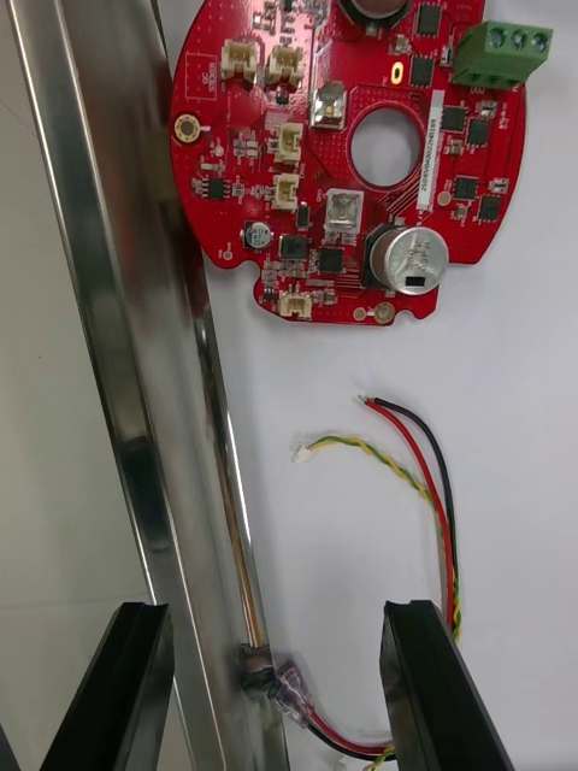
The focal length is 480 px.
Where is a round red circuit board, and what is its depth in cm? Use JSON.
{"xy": [349, 158], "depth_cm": 11.9}
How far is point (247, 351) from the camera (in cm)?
14.2
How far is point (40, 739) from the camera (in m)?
0.194
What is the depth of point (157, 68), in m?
0.116
